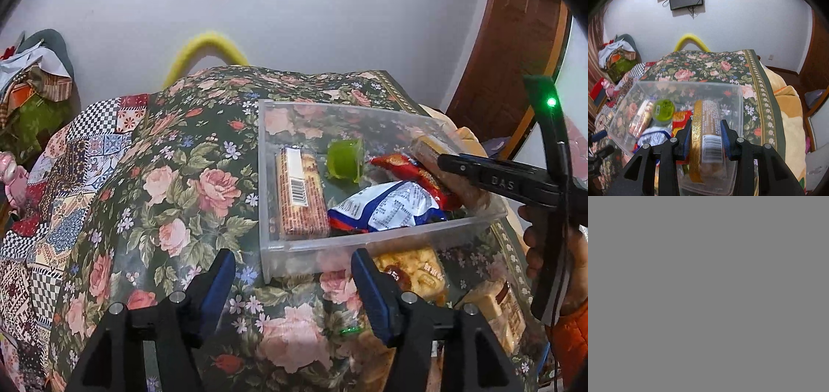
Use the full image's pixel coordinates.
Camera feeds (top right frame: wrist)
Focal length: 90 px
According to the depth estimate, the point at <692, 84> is 16.2 cm from the camera.
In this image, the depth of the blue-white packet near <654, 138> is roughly 11.7 cm.
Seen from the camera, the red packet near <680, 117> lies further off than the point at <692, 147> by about 5.6 cm.
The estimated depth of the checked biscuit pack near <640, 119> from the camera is 17.7 cm.
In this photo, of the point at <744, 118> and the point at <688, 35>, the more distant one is the point at <688, 35>.
